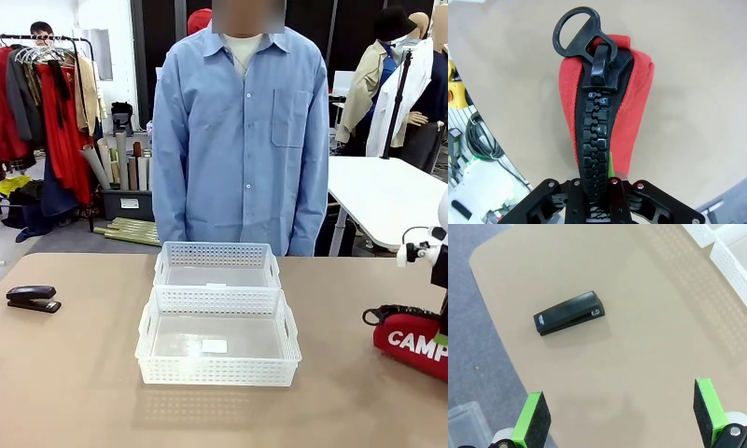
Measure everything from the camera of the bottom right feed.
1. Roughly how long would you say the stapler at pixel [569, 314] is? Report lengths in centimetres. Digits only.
11.5
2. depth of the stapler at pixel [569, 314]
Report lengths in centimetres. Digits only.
43.0
